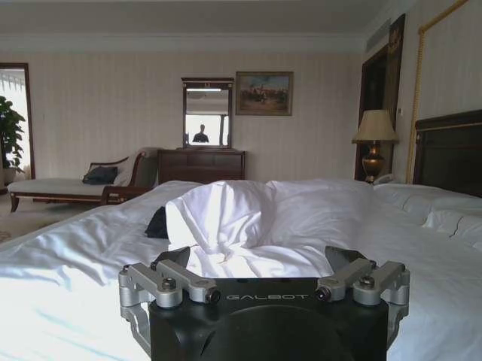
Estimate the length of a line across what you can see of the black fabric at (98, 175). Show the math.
Real span ≈ 42.6 cm
Opposite edges: (84, 175), (116, 175)
Apparent span = 116 - 84 = 32 px
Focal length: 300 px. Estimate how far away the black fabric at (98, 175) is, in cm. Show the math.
Depth = focal length × real span / apparent span = 300 × 42.6 / 32 = 399.4 cm
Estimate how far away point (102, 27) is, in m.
3.987
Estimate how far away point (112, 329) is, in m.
0.692
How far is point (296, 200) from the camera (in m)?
1.144
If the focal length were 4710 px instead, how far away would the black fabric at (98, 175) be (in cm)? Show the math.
Depth = focal length × real span / apparent span = 4710 × 42.6 / 32 = 6270.2 cm
